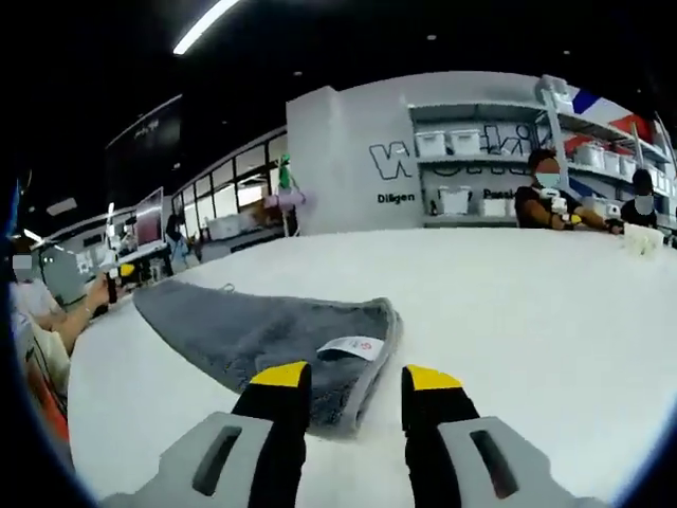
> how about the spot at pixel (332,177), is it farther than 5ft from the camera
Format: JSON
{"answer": true}
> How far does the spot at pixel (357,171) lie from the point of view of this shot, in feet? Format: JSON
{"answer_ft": 8.7}
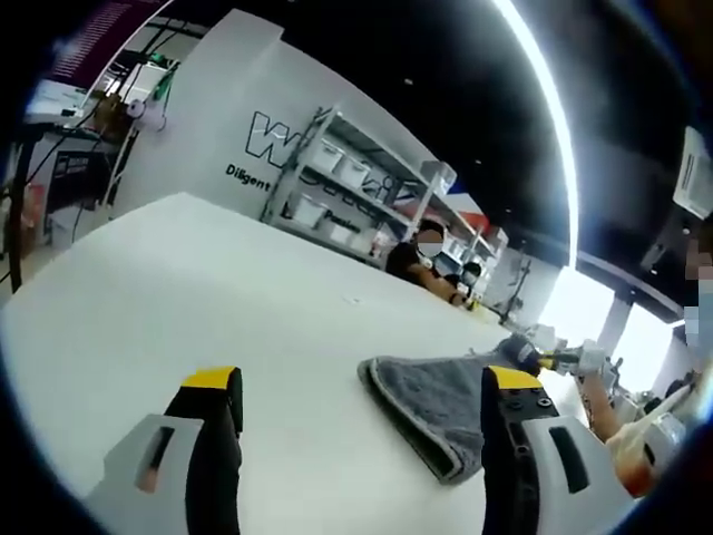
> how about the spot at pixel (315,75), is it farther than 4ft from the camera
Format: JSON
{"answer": true}
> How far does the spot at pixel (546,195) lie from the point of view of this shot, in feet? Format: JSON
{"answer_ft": 8.8}
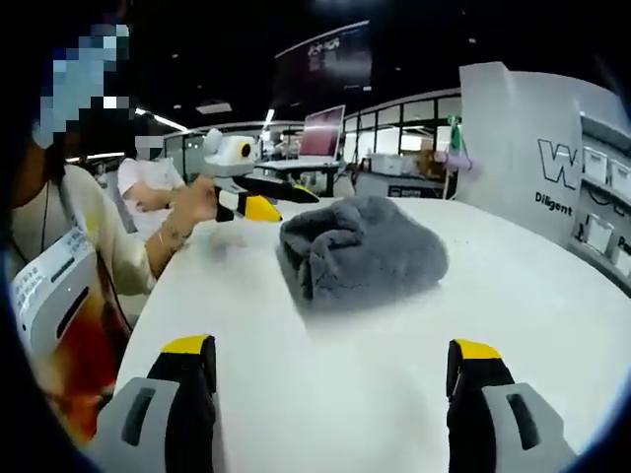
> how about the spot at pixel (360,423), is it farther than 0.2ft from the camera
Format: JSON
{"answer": true}
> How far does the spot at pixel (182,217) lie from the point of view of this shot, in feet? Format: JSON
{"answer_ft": 1.0}
